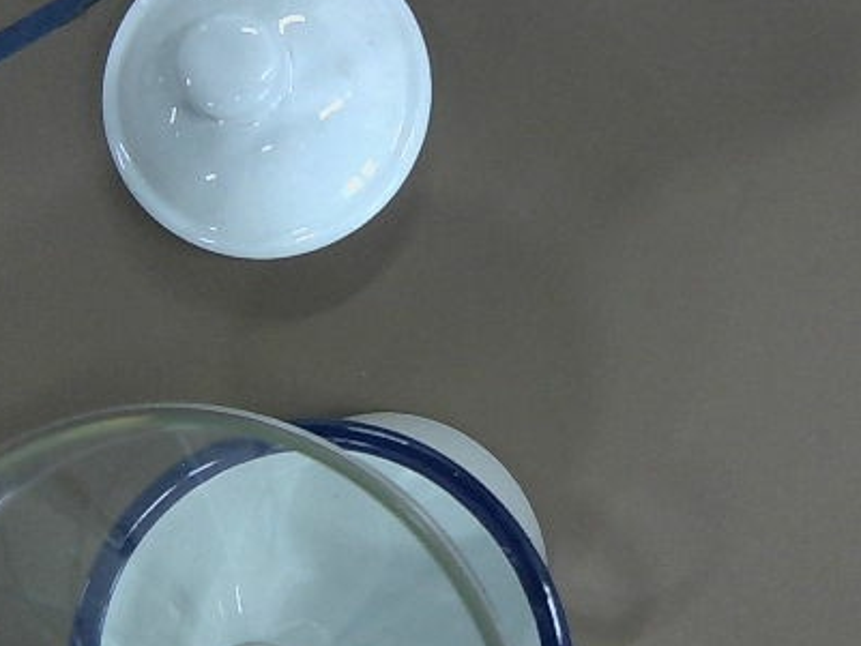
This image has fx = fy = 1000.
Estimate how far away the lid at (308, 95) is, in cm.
32.2
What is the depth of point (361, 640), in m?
0.195
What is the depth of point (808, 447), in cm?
29.2
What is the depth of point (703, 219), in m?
0.301
